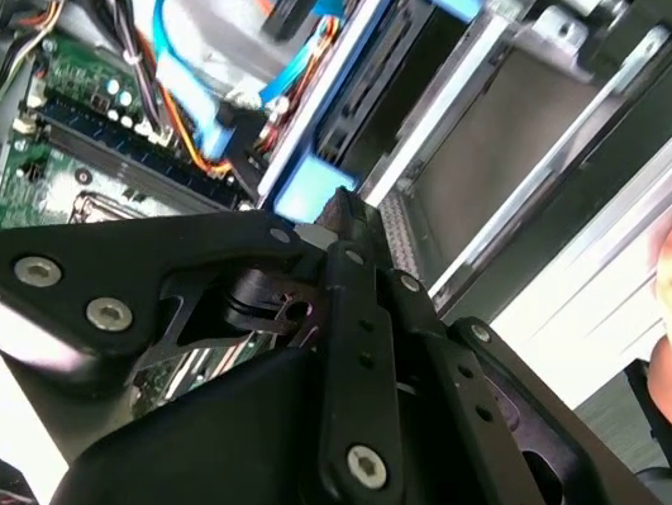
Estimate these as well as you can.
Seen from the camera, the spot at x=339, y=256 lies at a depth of 117 millimetres.
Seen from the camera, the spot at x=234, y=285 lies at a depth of 108 millimetres.
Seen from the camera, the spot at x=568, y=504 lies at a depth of 94 millimetres.
